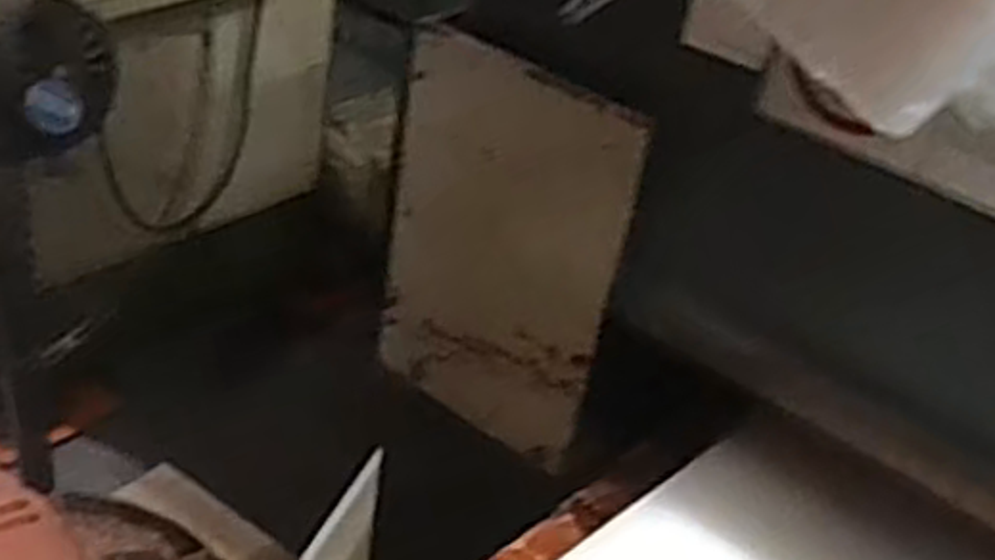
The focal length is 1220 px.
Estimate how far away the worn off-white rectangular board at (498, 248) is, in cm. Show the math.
Edges: (538, 67), (450, 413)
Real size ~ 23.7 cm
Apparent size = sqrt((538 - 450)**2 + (413 - 67)**2) = 357 px
Distance = focal length * real size / apparent size = 1220 * 23.7 / 357 = 81.0 cm
